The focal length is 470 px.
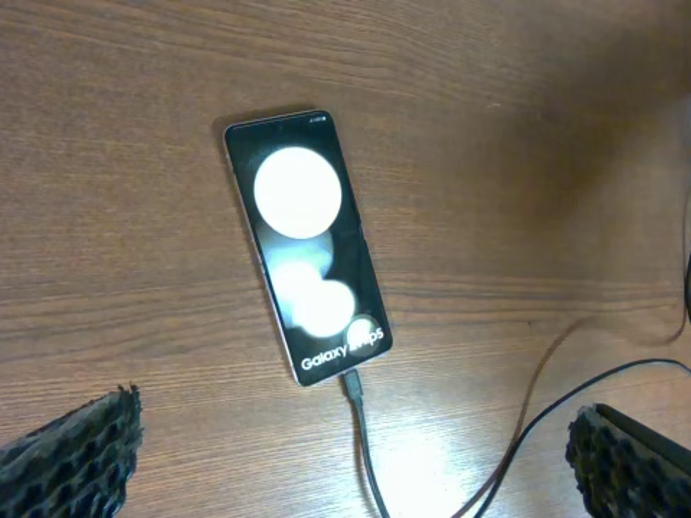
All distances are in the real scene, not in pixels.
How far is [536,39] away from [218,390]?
0.372 metres

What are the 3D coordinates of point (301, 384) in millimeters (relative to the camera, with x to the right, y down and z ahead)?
(-27, 78, 292)

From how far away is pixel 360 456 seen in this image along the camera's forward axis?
12.30 inches

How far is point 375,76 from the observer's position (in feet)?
1.066

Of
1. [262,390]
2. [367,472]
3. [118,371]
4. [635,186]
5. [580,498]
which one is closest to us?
[118,371]

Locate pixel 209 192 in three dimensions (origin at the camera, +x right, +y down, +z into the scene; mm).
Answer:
(-79, -39, 277)

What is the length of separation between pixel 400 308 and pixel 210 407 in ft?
0.455

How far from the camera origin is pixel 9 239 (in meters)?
0.237

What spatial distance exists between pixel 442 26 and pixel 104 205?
26.7 cm

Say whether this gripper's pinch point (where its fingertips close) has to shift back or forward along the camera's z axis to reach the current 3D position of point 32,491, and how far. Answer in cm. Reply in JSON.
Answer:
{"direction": "back", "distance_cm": 2.7}

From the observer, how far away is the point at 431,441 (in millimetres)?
335

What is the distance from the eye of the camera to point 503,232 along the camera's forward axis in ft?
1.206

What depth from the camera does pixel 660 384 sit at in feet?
1.470

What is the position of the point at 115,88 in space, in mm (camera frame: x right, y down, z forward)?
(-125, -93, 259)

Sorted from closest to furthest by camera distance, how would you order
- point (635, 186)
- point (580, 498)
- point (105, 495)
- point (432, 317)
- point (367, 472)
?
point (105, 495) < point (367, 472) < point (432, 317) < point (580, 498) < point (635, 186)

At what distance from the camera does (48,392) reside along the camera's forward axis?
0.242 m

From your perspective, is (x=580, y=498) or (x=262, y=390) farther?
(x=580, y=498)

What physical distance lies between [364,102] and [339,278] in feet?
0.402

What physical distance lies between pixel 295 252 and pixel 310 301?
3.2 cm

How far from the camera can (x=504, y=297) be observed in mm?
366

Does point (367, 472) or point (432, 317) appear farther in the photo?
point (432, 317)

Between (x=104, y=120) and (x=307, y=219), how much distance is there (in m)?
0.123

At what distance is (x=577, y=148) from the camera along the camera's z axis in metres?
0.407

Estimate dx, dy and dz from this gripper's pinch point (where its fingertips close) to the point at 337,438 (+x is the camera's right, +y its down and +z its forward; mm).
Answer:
(-8, 83, 211)

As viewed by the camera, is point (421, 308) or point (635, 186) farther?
point (635, 186)

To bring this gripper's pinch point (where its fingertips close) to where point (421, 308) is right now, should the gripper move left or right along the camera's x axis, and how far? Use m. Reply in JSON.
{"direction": "right", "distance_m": 0.051}

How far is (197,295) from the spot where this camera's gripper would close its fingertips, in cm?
19.9
